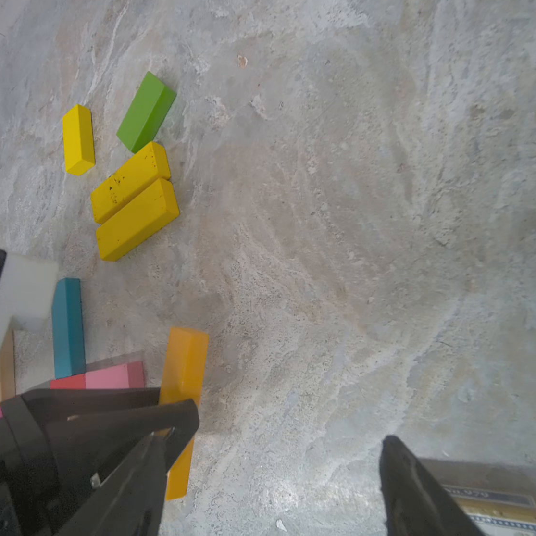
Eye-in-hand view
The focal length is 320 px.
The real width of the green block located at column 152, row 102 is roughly 3.2 centimeters.
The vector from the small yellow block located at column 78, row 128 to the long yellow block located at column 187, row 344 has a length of 26.6 centimeters.
